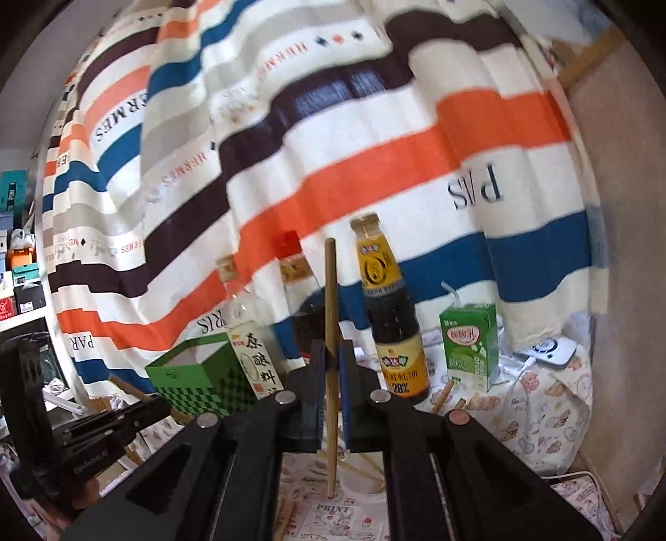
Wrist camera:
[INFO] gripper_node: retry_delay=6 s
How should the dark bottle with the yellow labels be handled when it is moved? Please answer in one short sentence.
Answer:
It should be gripped firmly around its body and kept upright.
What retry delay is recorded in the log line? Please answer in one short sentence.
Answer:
The recorded retry delay is 6 s.
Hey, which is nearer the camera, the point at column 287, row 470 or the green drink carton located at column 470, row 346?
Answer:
The green drink carton located at column 470, row 346, it seems.
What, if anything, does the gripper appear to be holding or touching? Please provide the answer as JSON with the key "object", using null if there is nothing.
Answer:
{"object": "thin wooden stick"}
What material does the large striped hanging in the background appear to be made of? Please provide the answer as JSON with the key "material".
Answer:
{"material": "fabric"}
